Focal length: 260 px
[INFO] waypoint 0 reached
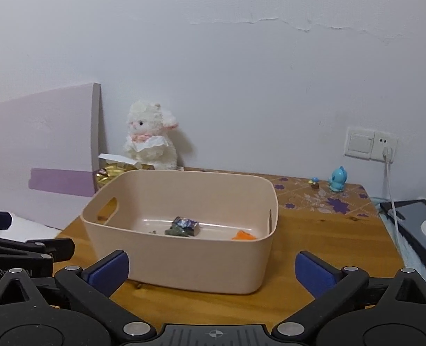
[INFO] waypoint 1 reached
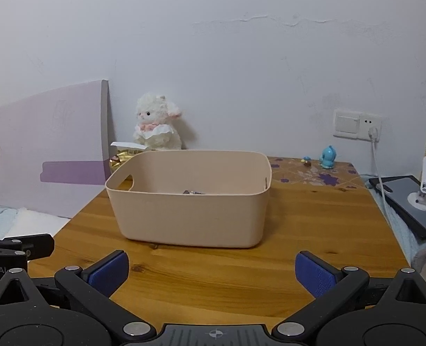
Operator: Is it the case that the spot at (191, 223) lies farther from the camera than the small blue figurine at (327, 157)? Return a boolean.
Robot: False
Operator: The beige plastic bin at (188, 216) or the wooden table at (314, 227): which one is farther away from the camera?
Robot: The wooden table
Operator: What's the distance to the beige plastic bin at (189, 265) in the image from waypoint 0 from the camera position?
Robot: Approximately 332 mm
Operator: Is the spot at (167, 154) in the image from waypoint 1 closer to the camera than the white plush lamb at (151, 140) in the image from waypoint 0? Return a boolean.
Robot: True
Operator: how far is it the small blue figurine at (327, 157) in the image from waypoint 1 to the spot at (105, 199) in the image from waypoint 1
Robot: Approximately 650 mm
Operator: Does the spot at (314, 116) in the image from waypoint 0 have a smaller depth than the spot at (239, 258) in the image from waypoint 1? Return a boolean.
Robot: False
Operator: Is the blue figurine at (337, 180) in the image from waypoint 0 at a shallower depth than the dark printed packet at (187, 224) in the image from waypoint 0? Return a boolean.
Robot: False
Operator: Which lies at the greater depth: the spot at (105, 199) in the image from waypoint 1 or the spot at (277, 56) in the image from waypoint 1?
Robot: The spot at (277, 56) in the image from waypoint 1
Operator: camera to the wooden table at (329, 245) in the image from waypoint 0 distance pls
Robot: Approximately 468 mm
